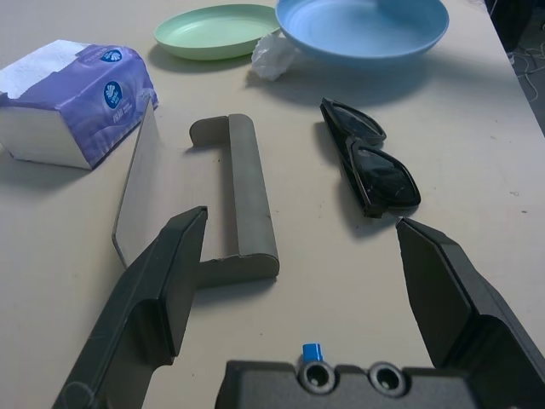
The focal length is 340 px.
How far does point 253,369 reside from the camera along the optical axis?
0.06 meters

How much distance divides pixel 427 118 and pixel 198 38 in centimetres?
36.2

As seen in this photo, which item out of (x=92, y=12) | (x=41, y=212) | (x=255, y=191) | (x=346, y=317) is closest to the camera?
(x=346, y=317)

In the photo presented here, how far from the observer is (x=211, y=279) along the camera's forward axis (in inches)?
7.98

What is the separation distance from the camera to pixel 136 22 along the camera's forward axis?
0.60m

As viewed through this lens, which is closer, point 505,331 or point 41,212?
point 505,331

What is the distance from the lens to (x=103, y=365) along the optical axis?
6.5 cm

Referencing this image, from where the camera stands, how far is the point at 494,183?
0.846 feet

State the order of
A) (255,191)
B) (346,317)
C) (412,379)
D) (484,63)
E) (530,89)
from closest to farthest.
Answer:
(412,379)
(346,317)
(255,191)
(484,63)
(530,89)

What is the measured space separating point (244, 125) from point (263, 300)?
0.507 ft

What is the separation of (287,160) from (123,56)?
0.19 metres

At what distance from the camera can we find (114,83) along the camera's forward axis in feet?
1.02

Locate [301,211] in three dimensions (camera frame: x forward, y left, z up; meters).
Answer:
(0.251, -0.022, -0.004)

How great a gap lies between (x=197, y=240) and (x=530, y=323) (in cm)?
18.4

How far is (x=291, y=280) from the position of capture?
210mm

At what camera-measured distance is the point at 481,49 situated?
1.408ft

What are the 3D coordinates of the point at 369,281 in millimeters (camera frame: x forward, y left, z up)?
(205, -59, -46)

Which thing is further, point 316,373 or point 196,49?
point 196,49

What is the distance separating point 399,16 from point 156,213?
16.39 inches

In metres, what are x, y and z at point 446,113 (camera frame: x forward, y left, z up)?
(0.331, -0.174, 0.092)

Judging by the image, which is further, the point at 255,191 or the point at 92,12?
the point at 92,12

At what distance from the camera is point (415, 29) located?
1.390 feet

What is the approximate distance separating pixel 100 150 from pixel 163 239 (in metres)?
0.25
